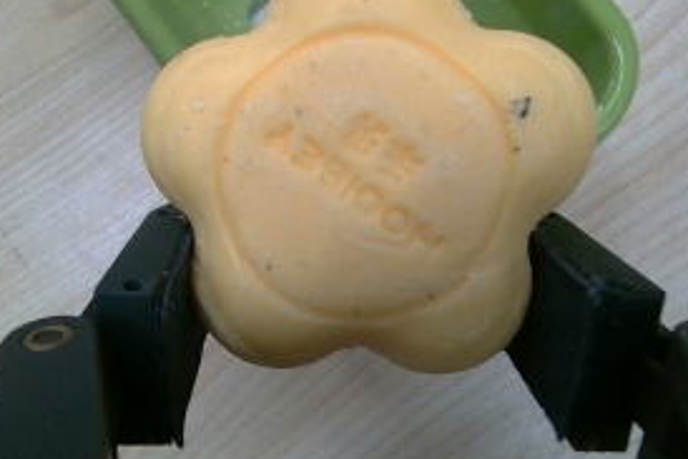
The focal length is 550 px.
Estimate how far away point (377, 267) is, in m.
0.07
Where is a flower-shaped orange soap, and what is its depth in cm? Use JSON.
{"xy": [370, 136], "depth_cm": 6.9}
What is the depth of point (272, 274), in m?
0.07
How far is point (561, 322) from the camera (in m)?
0.08
